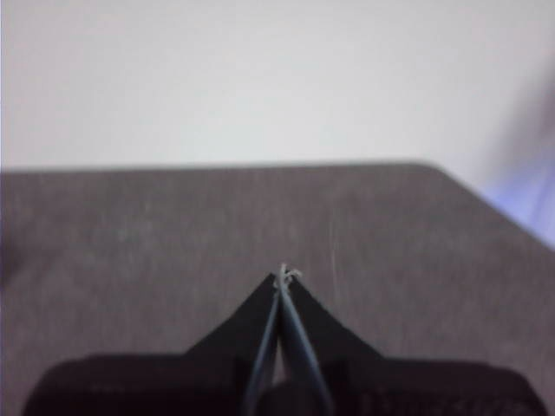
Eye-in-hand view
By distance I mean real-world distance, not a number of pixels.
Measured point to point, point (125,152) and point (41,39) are 22 cm apart.
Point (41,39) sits 64 cm from the camera.
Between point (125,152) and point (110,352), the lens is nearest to point (110,352).
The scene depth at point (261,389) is 9 cm.
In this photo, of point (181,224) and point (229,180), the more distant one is point (229,180).
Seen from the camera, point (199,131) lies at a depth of 74 cm.
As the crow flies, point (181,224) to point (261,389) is 48 cm.
